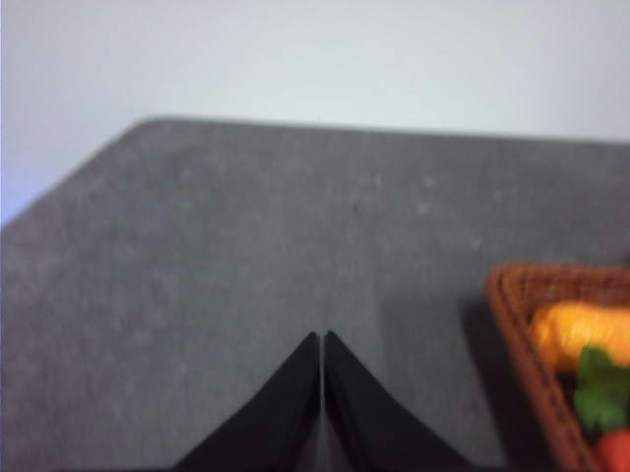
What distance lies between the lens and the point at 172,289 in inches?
14.71

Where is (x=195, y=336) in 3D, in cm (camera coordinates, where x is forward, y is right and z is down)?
(33.1, -9.8, 7.5)

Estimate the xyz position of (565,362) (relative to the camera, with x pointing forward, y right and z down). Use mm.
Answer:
(265, 140, 75)

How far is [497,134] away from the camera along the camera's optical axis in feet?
2.451

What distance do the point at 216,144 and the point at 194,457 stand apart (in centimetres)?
62.8

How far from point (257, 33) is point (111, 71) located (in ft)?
0.790

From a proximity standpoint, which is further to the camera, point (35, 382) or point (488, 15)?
point (488, 15)

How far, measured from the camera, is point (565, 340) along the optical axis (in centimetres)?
26.5

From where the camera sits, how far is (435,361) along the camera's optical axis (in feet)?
1.051

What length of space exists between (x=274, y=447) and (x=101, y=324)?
0.310 metres

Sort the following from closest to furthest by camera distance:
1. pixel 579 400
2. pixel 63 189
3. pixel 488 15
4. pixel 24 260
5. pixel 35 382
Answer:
pixel 579 400
pixel 35 382
pixel 24 260
pixel 63 189
pixel 488 15

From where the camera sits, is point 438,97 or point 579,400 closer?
point 579,400

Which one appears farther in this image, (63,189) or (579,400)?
(63,189)

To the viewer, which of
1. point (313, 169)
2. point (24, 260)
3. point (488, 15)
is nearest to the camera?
point (24, 260)

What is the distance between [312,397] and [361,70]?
0.675 metres

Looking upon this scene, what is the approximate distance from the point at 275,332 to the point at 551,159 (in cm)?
52.1

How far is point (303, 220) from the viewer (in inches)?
18.83

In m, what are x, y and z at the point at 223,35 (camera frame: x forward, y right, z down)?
(0.682, -0.157, -0.303)

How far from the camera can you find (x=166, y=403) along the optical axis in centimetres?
28.2

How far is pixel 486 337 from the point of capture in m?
0.343

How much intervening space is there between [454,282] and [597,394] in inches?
6.80

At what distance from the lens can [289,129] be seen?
2.395ft

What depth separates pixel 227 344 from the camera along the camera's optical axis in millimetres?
326
